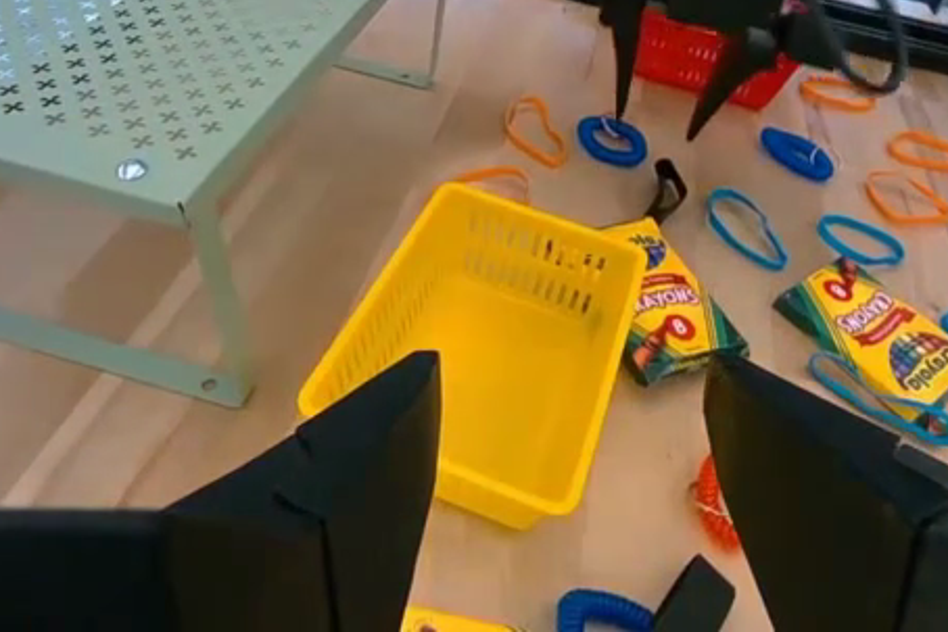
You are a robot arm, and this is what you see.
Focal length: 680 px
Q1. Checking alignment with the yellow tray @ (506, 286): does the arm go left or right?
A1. My answer: left.

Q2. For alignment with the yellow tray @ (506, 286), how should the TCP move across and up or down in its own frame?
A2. You'd move 1.1 cm left and 9.0 cm down.

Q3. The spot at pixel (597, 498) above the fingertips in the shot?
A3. No.

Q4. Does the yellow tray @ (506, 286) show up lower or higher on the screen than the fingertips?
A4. In the photo, the yellow tray @ (506, 286) appears higher than the fingertips.

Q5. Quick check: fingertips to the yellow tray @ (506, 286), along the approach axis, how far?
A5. Approximately 26.4 cm.

